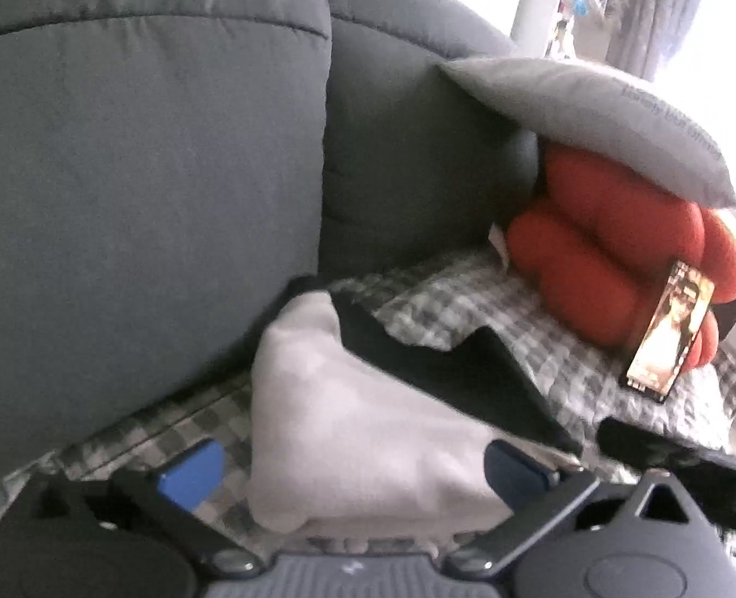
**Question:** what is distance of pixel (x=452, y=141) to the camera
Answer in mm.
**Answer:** ~498 millimeters

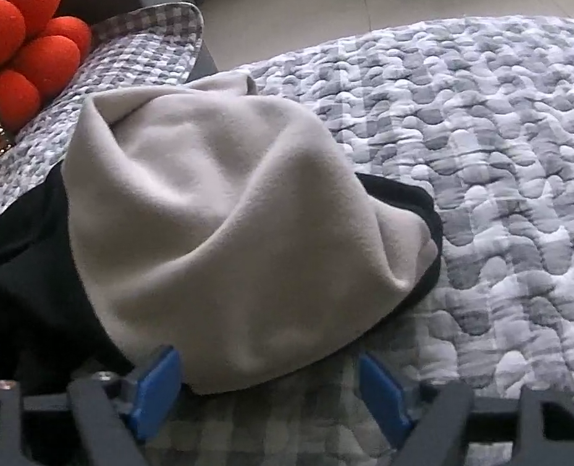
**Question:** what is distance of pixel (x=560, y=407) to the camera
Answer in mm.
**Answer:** ~74 millimeters

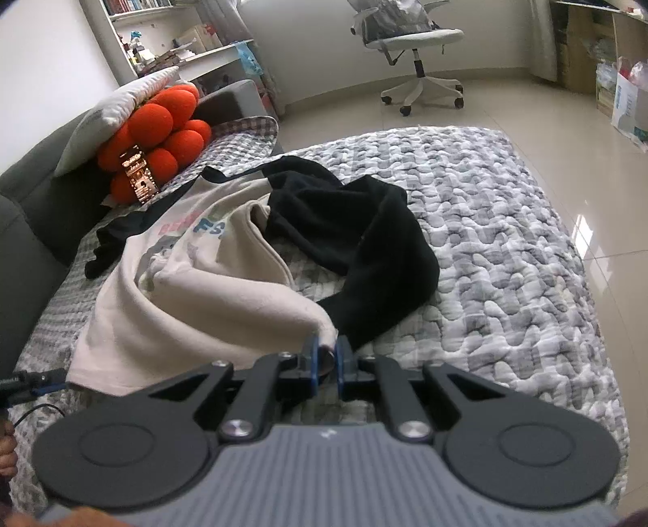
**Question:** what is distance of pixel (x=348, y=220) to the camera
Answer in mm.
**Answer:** ~289 millimeters

